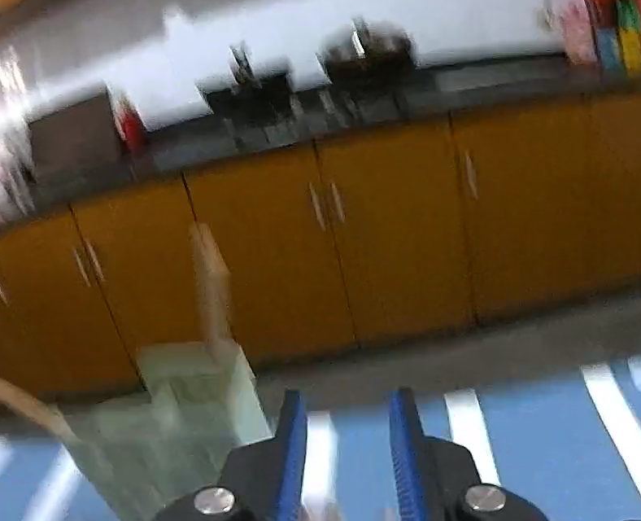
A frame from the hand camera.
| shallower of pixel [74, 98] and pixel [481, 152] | pixel [481, 152] |
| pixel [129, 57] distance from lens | 1.75 m |
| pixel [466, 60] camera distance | 1.75 m |
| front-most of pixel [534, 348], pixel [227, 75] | pixel [534, 348] |
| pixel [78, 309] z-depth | 1.51 m |
